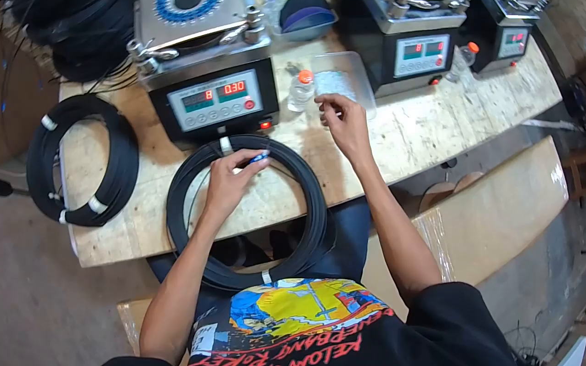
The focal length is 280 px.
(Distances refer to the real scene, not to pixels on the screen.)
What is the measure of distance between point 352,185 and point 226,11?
430 mm

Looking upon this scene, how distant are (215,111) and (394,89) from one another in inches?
17.57

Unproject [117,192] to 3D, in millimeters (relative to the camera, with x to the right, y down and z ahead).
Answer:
(-356, 29, 497)

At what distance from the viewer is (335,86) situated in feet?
2.04

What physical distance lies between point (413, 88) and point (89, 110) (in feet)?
2.62

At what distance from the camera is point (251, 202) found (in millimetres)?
591

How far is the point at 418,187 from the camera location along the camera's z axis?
141.2cm

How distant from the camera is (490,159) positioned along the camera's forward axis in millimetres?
1461

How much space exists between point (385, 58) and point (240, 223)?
45.2 cm

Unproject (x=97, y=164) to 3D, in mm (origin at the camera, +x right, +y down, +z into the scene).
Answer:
(-472, -31, 565)

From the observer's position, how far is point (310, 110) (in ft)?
2.06

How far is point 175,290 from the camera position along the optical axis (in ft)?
1.29

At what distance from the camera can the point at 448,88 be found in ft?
2.17

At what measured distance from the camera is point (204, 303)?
55.2 centimetres

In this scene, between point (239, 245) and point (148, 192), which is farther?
point (239, 245)

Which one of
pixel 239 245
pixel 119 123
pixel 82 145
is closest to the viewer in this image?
pixel 119 123

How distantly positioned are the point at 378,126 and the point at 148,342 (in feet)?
2.10

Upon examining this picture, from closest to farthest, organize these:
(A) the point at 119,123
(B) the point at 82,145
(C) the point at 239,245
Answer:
(A) the point at 119,123 < (B) the point at 82,145 < (C) the point at 239,245

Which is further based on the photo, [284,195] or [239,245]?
[239,245]

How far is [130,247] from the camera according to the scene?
541mm

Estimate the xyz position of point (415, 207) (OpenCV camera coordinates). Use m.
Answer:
(0.682, 0.150, 1.466)

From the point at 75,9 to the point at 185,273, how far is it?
0.59m

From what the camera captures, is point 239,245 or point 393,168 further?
point 239,245
